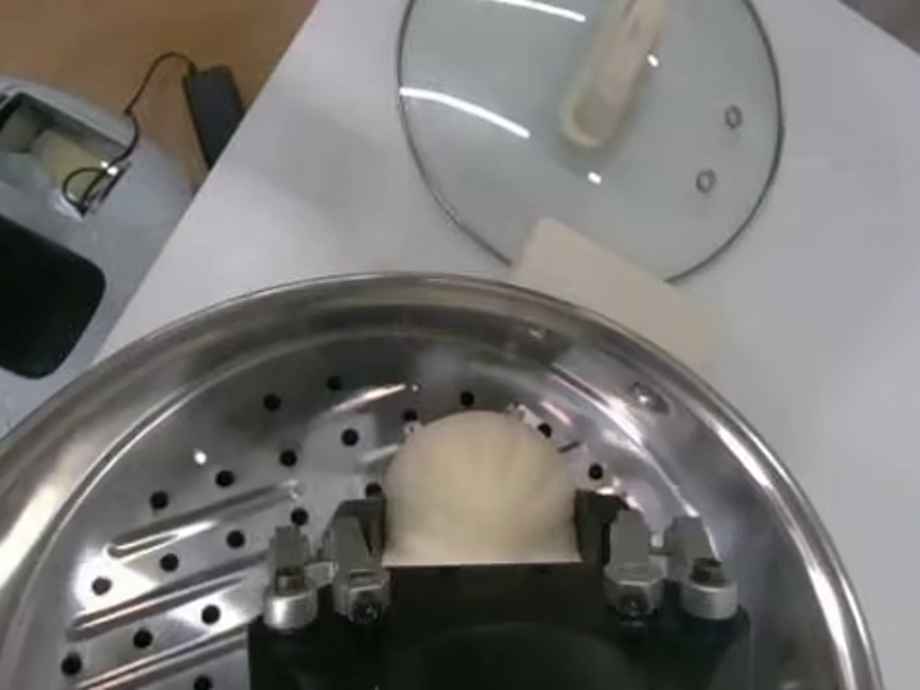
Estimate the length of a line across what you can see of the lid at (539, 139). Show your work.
Real size: about 26.7 cm
Opposite edges: (408, 139), (778, 139)
Size in pixels = 778 - 408 = 370 px
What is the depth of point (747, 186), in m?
0.454
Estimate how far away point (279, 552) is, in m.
0.164
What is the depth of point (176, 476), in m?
0.238
